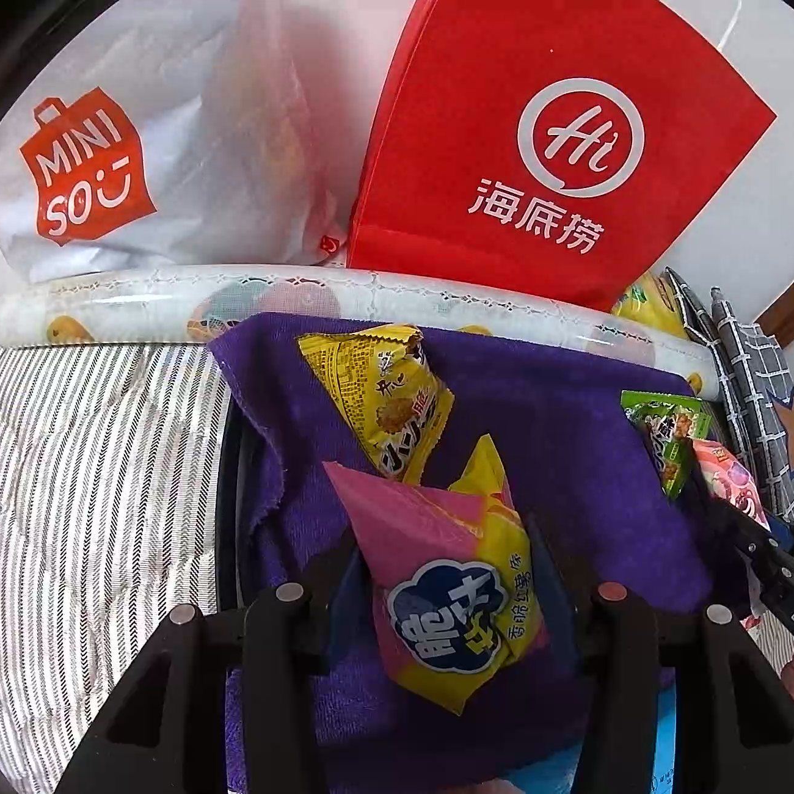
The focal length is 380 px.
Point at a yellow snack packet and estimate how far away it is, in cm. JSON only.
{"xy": [376, 376], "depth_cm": 14.5}
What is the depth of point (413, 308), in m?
0.19
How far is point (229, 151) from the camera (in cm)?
12.1
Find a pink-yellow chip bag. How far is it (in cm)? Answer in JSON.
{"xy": [454, 604], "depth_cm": 9.0}
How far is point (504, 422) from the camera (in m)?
0.22
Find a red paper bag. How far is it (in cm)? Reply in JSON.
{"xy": [546, 144], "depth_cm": 16.7}
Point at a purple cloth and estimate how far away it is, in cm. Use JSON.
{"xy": [576, 464], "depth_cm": 22.3}
